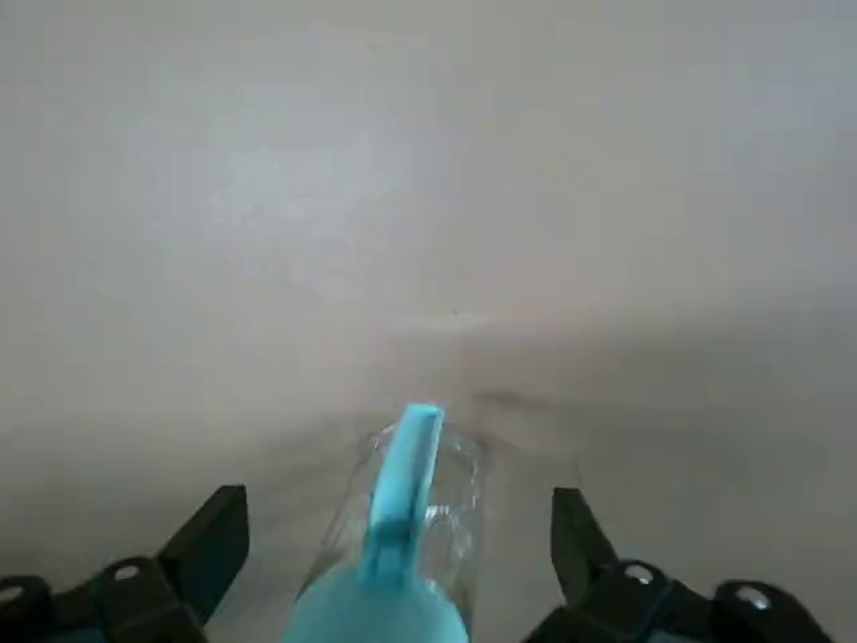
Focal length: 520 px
Distance from the fingertips to the bottle at (439, 500): 19.4 cm.
